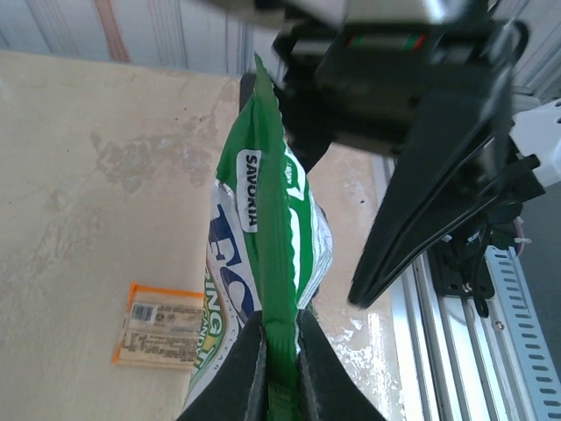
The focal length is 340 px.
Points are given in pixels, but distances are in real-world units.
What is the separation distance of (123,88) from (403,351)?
1.712 ft

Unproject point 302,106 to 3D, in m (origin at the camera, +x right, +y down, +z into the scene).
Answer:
(0.013, -0.053, 0.177)

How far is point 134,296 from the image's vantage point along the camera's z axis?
35.6 centimetres

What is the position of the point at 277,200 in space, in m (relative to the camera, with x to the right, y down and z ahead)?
(0.000, -0.002, 0.085)

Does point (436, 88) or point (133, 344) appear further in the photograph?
point (133, 344)

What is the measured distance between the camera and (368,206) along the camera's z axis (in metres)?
0.454

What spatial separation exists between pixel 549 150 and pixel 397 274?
0.261m

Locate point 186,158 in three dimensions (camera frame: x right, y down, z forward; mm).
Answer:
(-122, -67, 460)

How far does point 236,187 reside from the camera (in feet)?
0.364

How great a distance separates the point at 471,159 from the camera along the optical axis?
0.124m

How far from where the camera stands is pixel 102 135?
18.28 inches

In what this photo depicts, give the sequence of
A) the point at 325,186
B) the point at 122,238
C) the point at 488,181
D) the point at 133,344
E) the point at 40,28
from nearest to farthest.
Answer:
the point at 488,181
the point at 133,344
the point at 122,238
the point at 325,186
the point at 40,28

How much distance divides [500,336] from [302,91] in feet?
1.244

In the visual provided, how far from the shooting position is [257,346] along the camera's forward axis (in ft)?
0.233

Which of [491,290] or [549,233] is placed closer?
[491,290]

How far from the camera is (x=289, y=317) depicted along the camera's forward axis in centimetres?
7.7

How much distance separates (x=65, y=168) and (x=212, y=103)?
0.726ft

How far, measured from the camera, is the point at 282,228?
83 millimetres

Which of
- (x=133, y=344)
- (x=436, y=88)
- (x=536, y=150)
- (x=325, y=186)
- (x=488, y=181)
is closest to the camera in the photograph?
(x=436, y=88)

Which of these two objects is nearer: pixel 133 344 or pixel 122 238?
pixel 133 344

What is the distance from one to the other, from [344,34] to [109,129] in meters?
0.427

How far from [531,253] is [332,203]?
27.2cm

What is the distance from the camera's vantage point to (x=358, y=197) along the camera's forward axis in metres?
0.460
